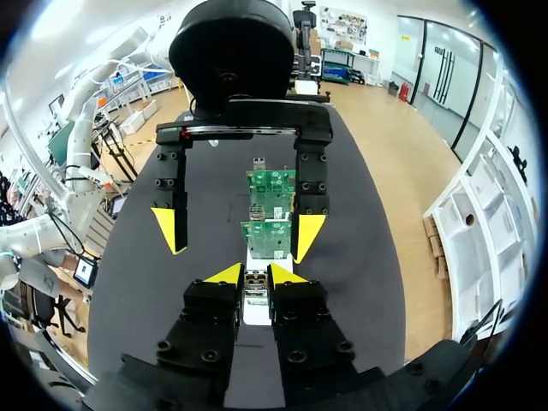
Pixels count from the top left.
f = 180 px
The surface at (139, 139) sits 217.3 cm from the camera.
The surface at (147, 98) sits 336.6 cm from the camera.
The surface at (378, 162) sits 146.0 cm from the camera.
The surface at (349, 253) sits 29.6 cm from the camera.
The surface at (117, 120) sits 281.0 cm from the camera.
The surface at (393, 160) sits 146.8 cm from the camera.
